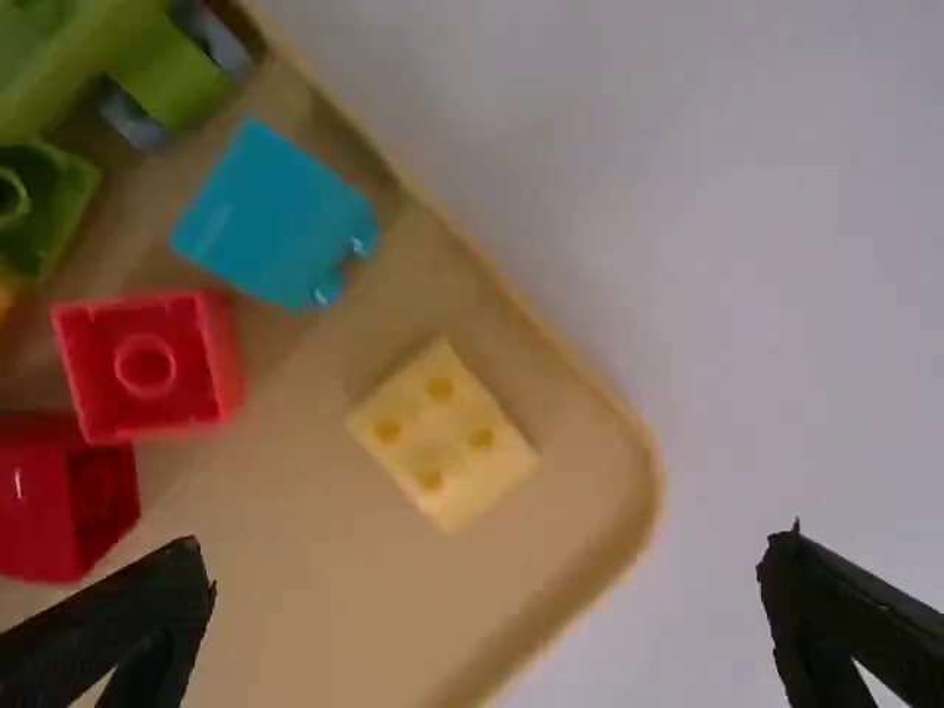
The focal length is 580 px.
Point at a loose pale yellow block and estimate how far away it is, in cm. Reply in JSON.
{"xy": [443, 435], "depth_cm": 14.8}
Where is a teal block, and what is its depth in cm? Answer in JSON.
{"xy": [273, 216], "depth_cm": 12.5}
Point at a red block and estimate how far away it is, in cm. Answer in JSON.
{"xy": [146, 369], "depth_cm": 13.4}
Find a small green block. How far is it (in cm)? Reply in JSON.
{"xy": [43, 221], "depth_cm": 13.3}
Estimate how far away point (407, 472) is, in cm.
14.8
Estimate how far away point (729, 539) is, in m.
0.190
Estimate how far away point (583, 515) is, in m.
0.176
